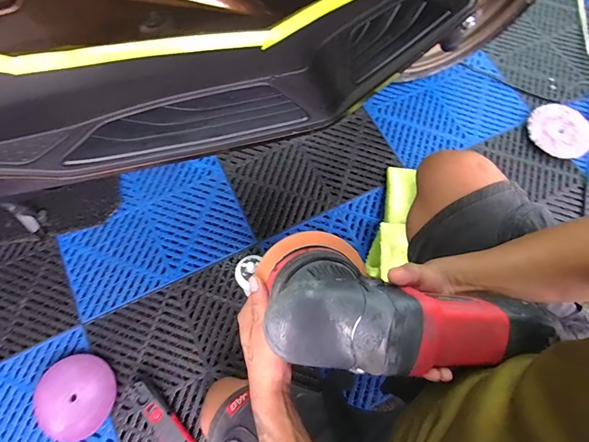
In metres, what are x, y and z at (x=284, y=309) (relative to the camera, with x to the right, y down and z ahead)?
(-0.008, 0.072, 0.293)

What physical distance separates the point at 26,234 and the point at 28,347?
0.801 feet

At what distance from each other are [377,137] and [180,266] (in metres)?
0.568

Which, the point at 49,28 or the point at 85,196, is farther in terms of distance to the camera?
the point at 85,196

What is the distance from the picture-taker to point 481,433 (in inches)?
10.76

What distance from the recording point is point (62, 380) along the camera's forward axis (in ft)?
2.226

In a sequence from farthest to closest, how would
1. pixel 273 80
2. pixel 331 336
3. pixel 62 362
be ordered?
pixel 62 362
pixel 273 80
pixel 331 336

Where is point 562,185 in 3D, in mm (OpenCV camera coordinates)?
(653, -85, 897)

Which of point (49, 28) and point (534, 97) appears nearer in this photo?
point (49, 28)

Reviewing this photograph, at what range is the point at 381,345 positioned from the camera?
11.93 inches

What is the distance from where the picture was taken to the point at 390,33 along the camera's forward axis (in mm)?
503

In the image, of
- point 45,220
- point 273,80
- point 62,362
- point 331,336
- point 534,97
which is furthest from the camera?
point 534,97

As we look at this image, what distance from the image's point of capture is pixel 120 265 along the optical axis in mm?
779

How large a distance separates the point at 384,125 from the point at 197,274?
583 millimetres

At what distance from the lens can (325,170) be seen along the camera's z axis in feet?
2.870

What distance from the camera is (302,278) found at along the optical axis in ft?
1.199

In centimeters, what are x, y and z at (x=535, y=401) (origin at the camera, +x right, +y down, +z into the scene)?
(16.7, 12.5, 25.4)

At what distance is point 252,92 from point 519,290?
18.73 inches

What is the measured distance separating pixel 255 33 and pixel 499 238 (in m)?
0.425

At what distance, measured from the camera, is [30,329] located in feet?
2.379

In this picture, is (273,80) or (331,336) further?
(273,80)

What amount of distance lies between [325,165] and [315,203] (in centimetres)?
10.1

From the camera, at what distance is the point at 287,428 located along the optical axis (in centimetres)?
36.8
